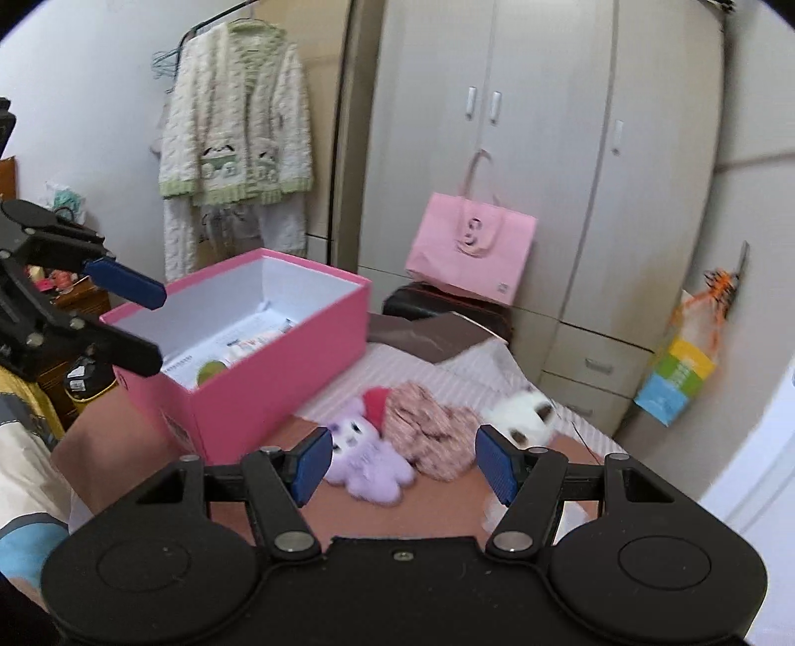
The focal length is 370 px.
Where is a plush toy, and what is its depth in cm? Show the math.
Pixel: (365, 463)
Endpoints: (330, 483), (387, 441)
Size in the image = √((387 − 330)² + (483 − 441)²) = 71 px
Actual size ≈ 6.8 cm
Distance from the camera = focal length × actual size ÷ size in the image = 370 × 6.8 ÷ 71 = 35.4 cm
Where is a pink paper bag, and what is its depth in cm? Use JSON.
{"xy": [470, 247], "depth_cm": 97.4}
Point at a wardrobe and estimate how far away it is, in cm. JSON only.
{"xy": [592, 104], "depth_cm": 74.8}
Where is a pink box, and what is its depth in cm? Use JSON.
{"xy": [263, 290], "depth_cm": 57.1}
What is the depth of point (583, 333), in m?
1.07
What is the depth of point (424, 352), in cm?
60.5
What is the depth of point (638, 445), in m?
0.91
